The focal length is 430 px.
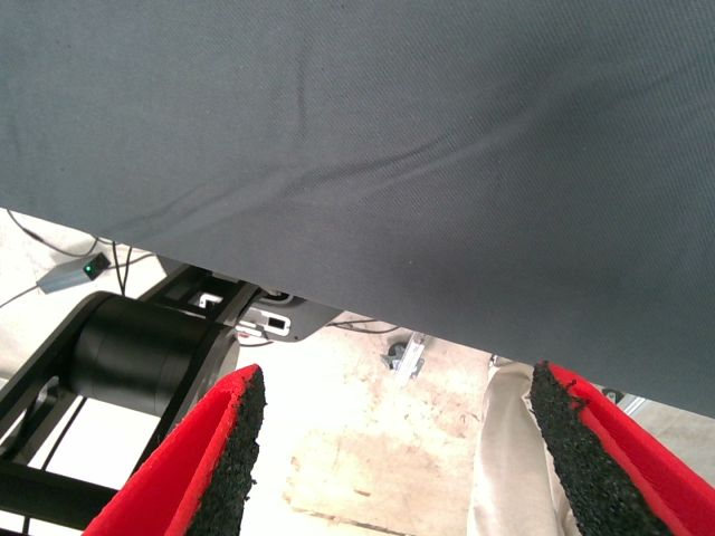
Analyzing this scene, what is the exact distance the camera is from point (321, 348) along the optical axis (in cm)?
165.4

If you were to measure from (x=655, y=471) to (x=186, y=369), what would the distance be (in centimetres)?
46.9

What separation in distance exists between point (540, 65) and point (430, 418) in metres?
1.801

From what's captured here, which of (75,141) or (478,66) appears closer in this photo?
(478,66)

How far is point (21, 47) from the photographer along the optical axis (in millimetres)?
160

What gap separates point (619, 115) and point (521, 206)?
0.145 feet

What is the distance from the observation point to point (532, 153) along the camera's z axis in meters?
0.157

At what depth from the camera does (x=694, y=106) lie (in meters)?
0.141

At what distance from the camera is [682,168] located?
153mm

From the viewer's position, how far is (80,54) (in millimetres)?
158

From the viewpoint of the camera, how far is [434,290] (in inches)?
7.84

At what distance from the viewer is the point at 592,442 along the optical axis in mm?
74

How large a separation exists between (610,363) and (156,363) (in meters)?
0.430

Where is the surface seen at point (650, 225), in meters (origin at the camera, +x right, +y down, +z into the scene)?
(0.114, -0.020, 0.167)

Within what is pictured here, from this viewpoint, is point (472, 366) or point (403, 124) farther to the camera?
point (472, 366)

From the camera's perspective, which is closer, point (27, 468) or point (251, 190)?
point (251, 190)

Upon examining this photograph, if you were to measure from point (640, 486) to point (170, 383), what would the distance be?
475mm

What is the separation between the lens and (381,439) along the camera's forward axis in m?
1.941

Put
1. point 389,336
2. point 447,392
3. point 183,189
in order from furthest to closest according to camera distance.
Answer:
point 447,392 > point 389,336 > point 183,189

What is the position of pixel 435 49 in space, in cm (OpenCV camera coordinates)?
(2.5, -7.6, 14.2)

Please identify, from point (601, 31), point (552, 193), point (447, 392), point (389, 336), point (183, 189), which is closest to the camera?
point (601, 31)

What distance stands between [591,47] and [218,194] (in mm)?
148

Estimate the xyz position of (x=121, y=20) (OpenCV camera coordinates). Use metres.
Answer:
(-0.084, -0.091, 0.150)
